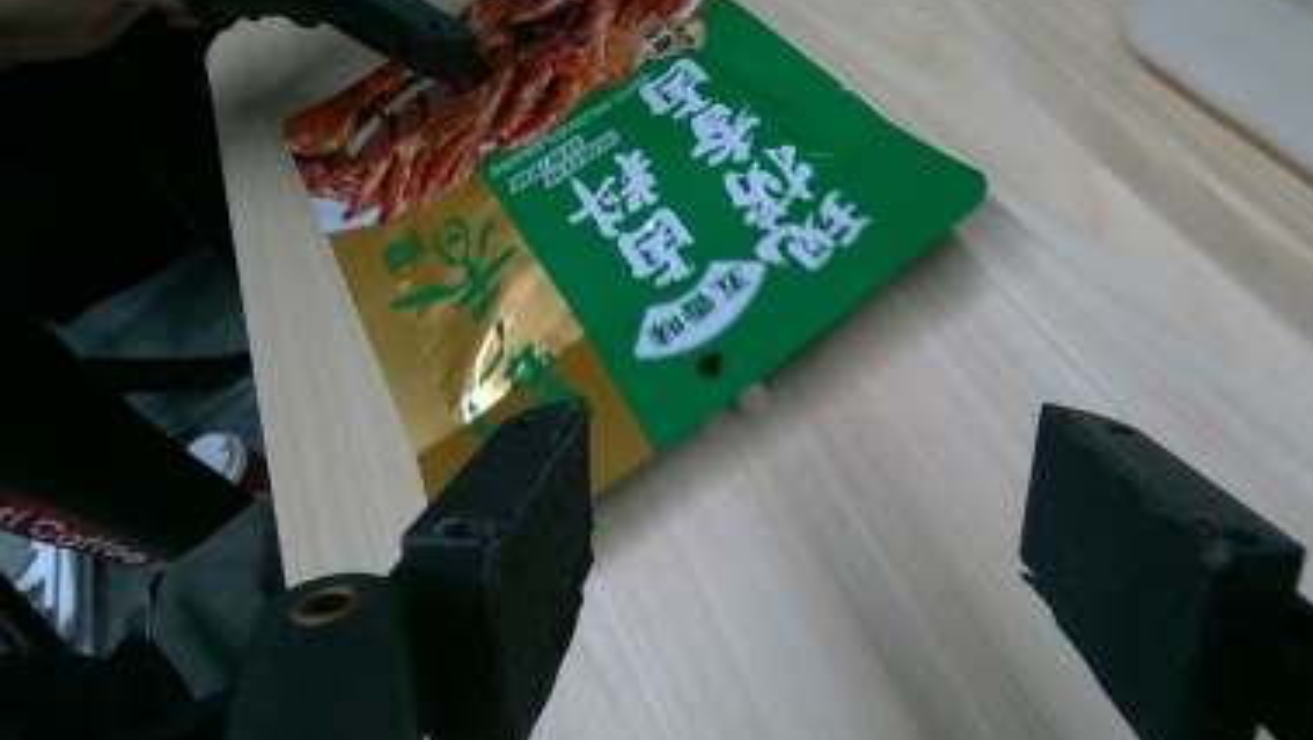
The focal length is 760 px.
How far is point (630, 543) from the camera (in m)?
0.19
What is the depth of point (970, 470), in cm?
17.2
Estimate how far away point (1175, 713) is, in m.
0.07
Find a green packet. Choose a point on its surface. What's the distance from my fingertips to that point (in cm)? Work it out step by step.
Where the fingertips would meet: at (795, 439), depth ≈ 11.2 cm
Green packet: at (616, 213), depth ≈ 22.2 cm
Forward = object depth − fingertip depth = 22.2 − 11.2 = 11.0 cm
Right of the fingertips ≈ -4.4 cm
Down from the fingertips ≈ -6.0 cm
Distance = √(forward² + right² + down²) = √(11.0² + (-4.4)² + (-6.0)²) = 13.3 cm
